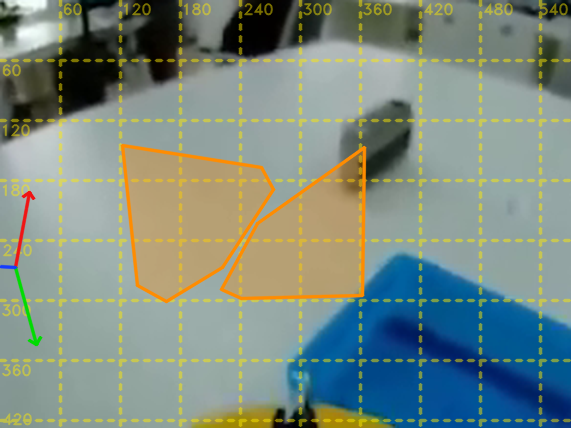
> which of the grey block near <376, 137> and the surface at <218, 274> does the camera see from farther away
It's the grey block near <376, 137>.
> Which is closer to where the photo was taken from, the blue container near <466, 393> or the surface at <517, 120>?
The closer one is the blue container near <466, 393>.
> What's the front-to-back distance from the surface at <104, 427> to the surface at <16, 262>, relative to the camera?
5.0 in.
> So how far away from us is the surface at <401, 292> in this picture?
Its depth is about 10.5 in.
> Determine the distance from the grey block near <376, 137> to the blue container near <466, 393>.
About 10.6 in.
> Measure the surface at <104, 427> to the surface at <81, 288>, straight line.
It's about 5.4 in.
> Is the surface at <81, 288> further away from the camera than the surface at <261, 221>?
nope
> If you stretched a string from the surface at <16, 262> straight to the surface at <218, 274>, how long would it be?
Roughly 8.2 in.
